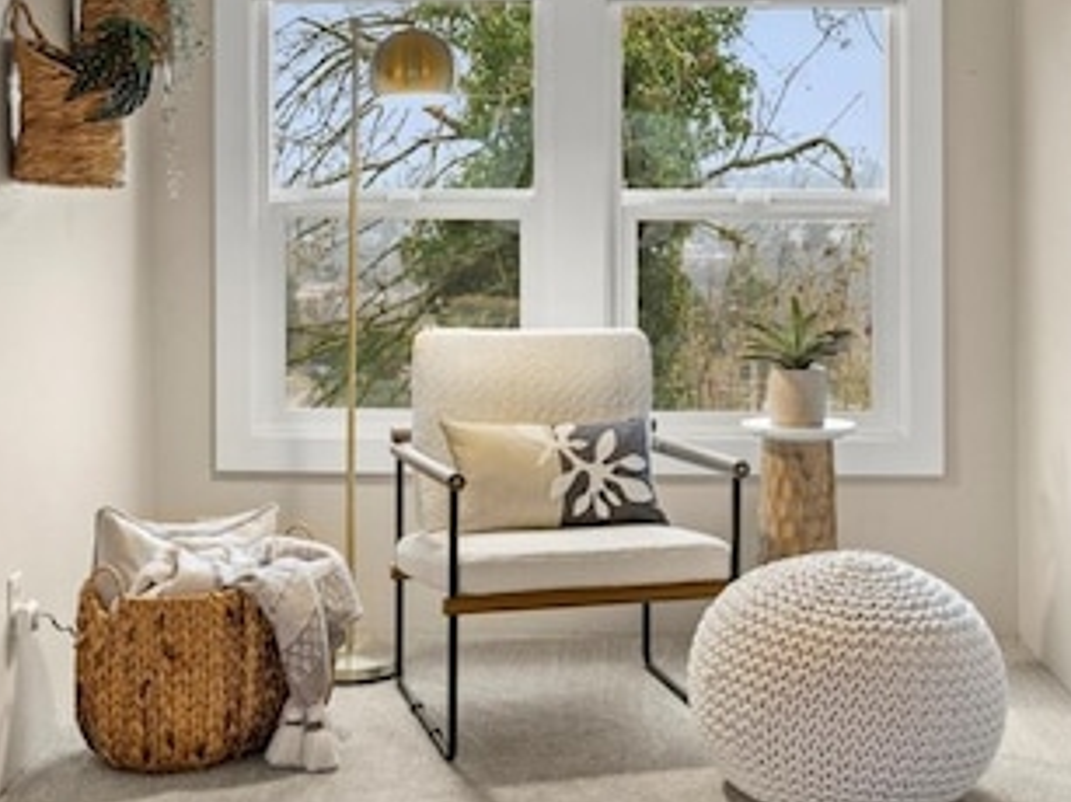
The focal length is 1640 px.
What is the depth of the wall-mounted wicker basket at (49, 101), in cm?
330.1
